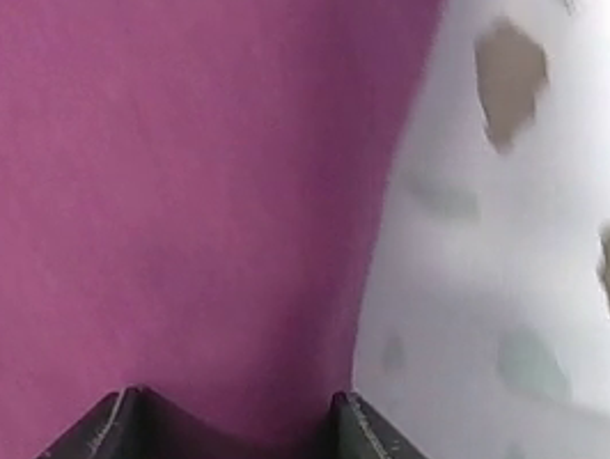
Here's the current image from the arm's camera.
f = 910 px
Operator: Depth to the spot at pixel 595,414, please.
A) 16.1 cm
B) 8.8 cm
C) 29.6 cm
D) 4.8 cm
Robot: A
Operator: Please report the distance between the lens and the spot at pixel 173,345.
A) 14.9 cm
B) 3.3 cm
C) 7.1 cm
Robot: A
Operator: How far is the spot at pixel 494,8 from me, looking through this camera?
A) 5.0 cm
B) 15.5 cm
C) 8.8 cm
D) 27.2 cm
Robot: B
Operator: Please report the distance between the lens and the spot at pixel 579,405.
A) 16.2 cm
B) 10.4 cm
C) 25.3 cm
D) 39.4 cm
Robot: A
Operator: distance from camera to the spot at pixel 235,278?
A) 14.7 cm
B) 29.8 cm
Robot: A
Operator: Give me the depth of the spot at pixel 12,3.
A) 4.5 cm
B) 2.4 cm
C) 16.3 cm
D) 8.6 cm
Robot: C
